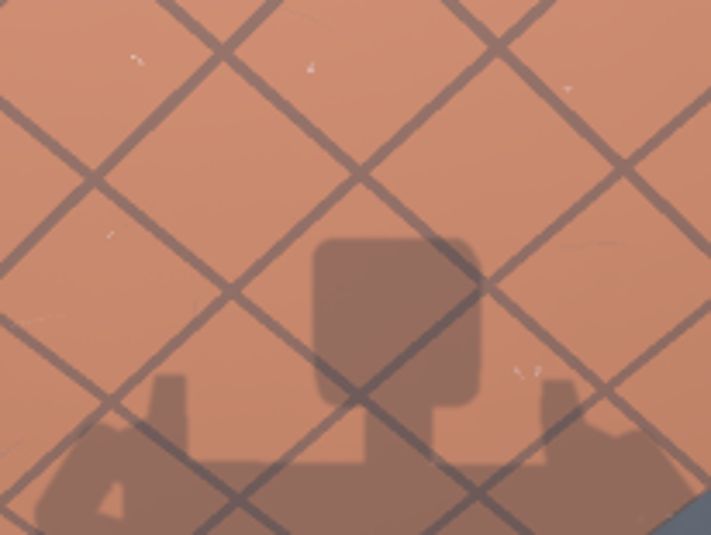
> How far is the point at (629, 5) from me, looking through this camera in cm?
about 41.6 centimetres
> What distance separates the point at (146, 198) from the camera in cm?
about 43.8 centimetres
> Camera-to-point at (602, 402) range in cm?
about 48.2 centimetres
> How much distance lies between the point at (146, 198) and the point at (246, 377), point to point in cm?
about 6.9 centimetres
> From this vantage point, how far off is the point at (246, 377) in cm?
about 47.0 centimetres
